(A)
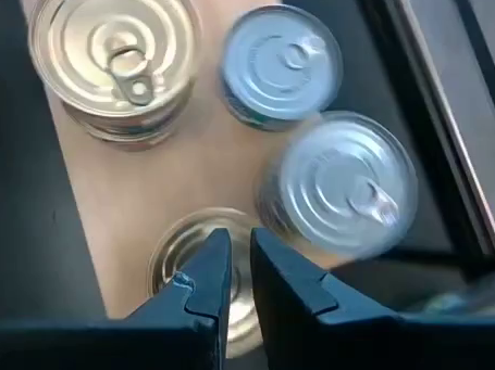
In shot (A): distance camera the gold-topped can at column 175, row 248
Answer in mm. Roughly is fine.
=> 225
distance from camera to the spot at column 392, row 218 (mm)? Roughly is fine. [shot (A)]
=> 230
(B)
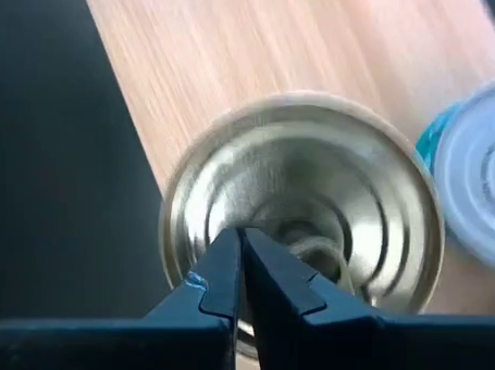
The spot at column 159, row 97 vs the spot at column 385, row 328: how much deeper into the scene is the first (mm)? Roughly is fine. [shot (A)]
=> 143
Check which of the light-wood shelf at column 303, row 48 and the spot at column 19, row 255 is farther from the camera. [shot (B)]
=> spot at column 19, row 255
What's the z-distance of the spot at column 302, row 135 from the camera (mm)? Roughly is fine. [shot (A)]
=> 226
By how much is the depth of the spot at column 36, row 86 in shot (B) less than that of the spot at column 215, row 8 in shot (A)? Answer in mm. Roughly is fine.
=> 40
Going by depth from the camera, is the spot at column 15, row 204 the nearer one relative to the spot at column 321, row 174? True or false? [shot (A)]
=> false
